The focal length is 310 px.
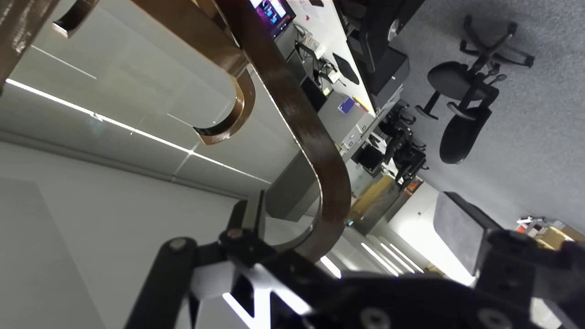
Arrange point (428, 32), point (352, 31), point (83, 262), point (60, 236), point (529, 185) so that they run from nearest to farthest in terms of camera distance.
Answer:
1. point (60, 236)
2. point (83, 262)
3. point (352, 31)
4. point (428, 32)
5. point (529, 185)

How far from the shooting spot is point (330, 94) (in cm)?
437.2

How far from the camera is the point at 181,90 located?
9.511ft

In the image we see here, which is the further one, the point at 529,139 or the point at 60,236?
the point at 529,139

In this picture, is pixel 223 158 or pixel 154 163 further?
pixel 223 158

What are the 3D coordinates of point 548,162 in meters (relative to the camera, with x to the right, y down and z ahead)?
(3.040, -0.013, 3.660)

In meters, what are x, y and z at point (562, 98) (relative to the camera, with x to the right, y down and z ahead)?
(2.256, -0.543, 2.576)

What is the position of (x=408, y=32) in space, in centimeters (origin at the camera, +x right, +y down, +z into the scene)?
(127.4, -138.5, 329.9)

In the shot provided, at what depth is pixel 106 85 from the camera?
2.409m

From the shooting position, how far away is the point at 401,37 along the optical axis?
3514 millimetres

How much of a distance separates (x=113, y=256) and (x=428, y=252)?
7362 millimetres

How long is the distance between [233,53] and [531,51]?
3005 mm

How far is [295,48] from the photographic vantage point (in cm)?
334.4

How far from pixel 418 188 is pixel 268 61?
8543 millimetres

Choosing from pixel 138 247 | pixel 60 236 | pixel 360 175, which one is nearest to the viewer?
pixel 60 236

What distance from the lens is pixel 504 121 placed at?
3.549 m

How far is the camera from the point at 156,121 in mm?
2926

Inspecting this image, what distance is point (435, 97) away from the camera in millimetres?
2892

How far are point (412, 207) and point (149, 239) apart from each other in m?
7.060

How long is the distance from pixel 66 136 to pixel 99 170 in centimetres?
36.5

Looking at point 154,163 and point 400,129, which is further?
point 400,129

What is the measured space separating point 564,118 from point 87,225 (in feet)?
12.679

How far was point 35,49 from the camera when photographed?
1.970 meters
